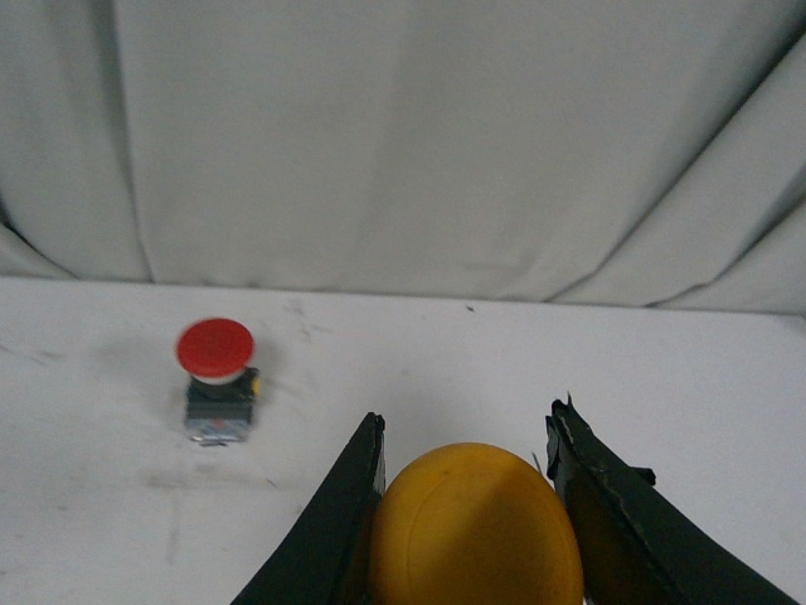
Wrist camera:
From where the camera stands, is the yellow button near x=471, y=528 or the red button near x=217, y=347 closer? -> the yellow button
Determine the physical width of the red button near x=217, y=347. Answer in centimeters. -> 3.7 cm
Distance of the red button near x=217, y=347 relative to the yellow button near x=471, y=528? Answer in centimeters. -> 20.5 cm
